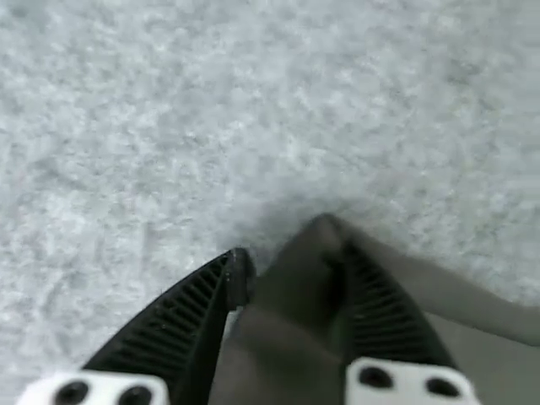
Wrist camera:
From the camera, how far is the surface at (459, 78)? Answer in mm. 111
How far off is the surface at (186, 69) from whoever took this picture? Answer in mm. 102
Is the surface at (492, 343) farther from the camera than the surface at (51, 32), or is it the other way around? surface at (492, 343)
